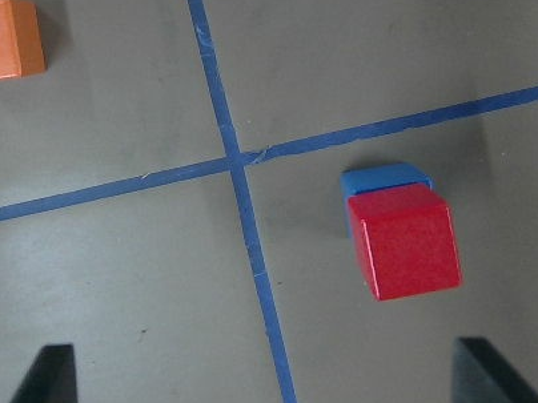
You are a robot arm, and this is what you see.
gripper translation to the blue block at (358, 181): Right 8.2 centimetres, up 0.3 centimetres, forward 24.6 centimetres
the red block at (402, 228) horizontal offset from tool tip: Right 9.0 centimetres
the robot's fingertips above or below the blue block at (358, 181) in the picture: Below
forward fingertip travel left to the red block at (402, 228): 17.7 centimetres
